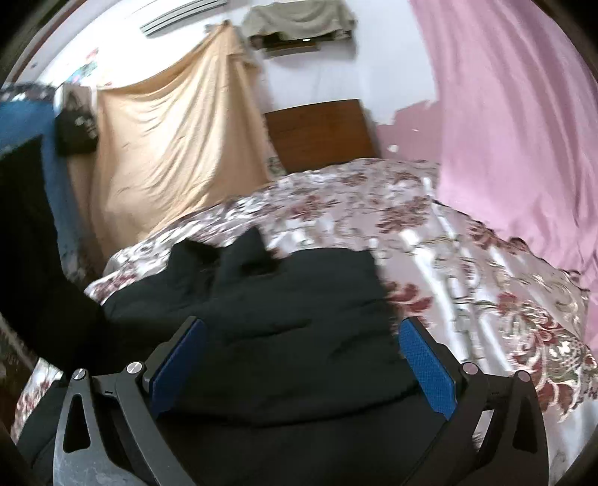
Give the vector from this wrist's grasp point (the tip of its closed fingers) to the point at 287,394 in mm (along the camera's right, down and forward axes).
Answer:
(-12, 82, 38)

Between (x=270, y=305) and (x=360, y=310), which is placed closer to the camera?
(x=360, y=310)

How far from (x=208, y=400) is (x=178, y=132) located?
1.382 m

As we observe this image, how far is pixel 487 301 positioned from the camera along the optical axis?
0.201 meters

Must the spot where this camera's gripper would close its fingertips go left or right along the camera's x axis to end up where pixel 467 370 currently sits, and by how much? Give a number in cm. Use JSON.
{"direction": "right", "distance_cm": 5.9}

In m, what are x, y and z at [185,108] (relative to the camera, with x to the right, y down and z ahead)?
(-0.710, -0.892, 1.079)

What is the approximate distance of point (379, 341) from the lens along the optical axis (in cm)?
20.4

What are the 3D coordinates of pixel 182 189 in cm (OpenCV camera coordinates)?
(-60.4, -32.7, 103.7)

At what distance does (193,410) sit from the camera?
15.6cm

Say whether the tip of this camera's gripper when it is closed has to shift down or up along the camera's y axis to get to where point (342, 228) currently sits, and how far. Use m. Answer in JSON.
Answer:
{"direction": "up", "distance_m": 0.096}

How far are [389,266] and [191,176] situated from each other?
1.083m

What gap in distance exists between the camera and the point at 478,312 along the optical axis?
0.653 ft

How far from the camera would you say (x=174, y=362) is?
7.4 centimetres

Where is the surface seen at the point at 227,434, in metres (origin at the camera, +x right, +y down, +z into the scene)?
(-0.061, 0.152, 0.141)

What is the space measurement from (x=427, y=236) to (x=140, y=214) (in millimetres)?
1197

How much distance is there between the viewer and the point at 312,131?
1.407 m

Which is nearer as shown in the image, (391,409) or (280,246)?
(391,409)

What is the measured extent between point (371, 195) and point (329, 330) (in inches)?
22.99

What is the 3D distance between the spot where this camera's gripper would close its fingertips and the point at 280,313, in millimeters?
151

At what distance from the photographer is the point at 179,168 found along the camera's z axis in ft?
3.439

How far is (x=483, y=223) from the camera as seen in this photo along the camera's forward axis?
36.4 centimetres

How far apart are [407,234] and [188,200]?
98.0cm

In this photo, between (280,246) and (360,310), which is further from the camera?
(280,246)

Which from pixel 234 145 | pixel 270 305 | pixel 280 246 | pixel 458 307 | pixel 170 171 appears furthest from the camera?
pixel 234 145

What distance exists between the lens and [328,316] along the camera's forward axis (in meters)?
0.248

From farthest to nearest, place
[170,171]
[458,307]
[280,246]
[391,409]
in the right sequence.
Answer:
[170,171], [280,246], [458,307], [391,409]

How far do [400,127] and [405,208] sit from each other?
3.116ft
